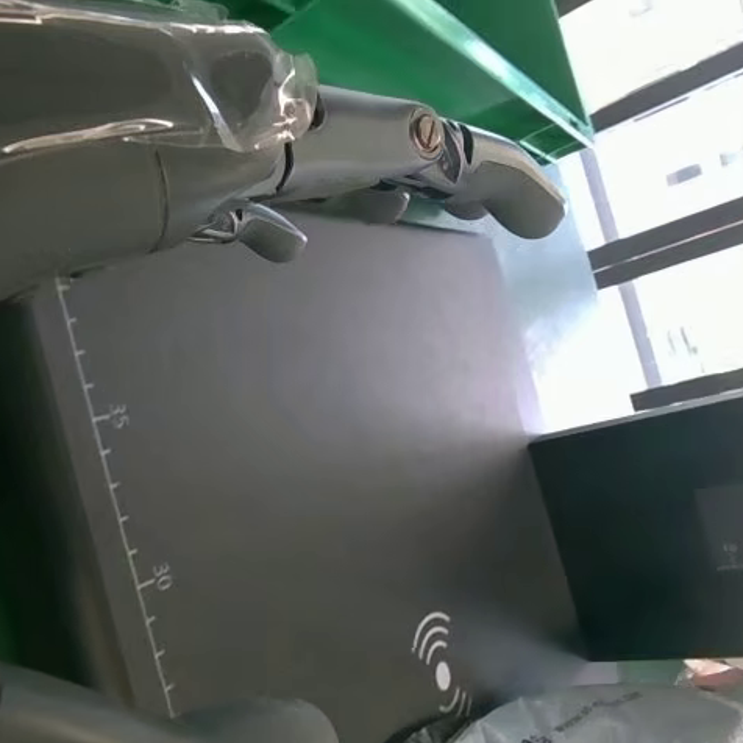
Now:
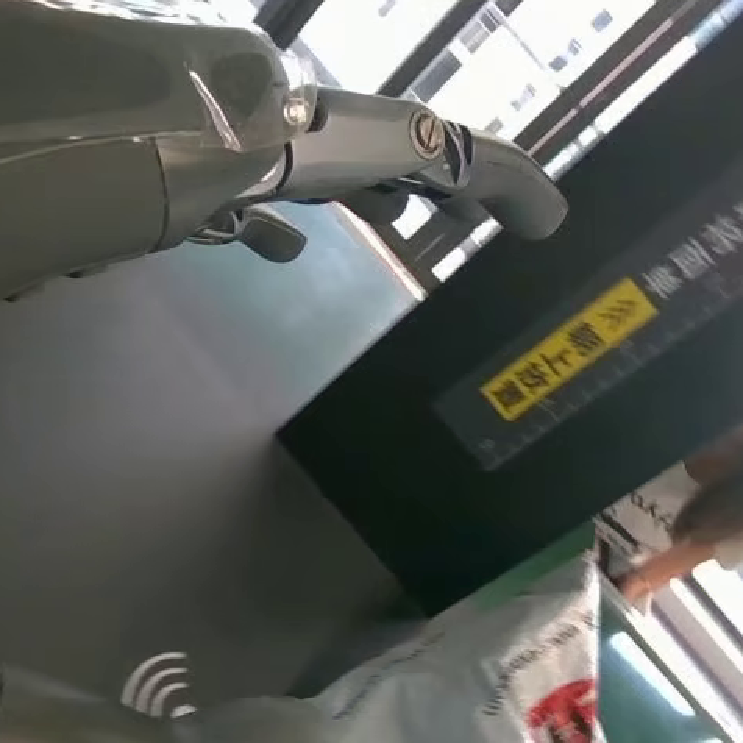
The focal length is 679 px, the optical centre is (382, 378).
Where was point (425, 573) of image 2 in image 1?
[605, 624]
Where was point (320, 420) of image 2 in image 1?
[576, 454]
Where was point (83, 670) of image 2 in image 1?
[389, 604]
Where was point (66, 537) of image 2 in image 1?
[395, 484]
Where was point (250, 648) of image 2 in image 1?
[481, 633]
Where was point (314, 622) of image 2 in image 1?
[520, 629]
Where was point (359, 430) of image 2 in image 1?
[610, 479]
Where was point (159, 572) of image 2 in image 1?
[441, 540]
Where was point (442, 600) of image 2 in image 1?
[609, 653]
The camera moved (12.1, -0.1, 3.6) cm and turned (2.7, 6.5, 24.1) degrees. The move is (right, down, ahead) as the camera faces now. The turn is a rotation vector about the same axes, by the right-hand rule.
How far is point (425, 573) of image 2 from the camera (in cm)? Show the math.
Match in image 1: (605, 624)
Lens distortion: small
With the camera's turn undone = (605, 624) rotated by (-2.7, -6.5, -24.1) degrees = (612, 555)
Parallax in x = 612 − 425 = 187 px
Pixels from centre = 612 − 382 = 230 px
Depth = (focal length × move right − pixels from centre × move ahead) / parallax = (679 × 12.1 − 230 × 3.6) / 187 = (8215.9 − 828) / 187 = 7387.9 / 187 = 39.5 cm
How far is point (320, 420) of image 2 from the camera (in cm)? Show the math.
Match in image 1: (576, 454)
Lens distortion: small
With the camera's turn undone = (576, 454) rotated by (-2.7, -6.5, -24.1) degrees = (518, 415)
Parallax in x = 518 − 320 = 198 px
Pixels from centre = 518 − 382 = 136 px
Depth = (focal length × move right − pixels from centre × move ahead) / parallax = (679 × 12.1 − 136 × 3.6) / 198 = (8215.9 − 489.6) / 198 = 7726.3 / 198 = 39.0 cm
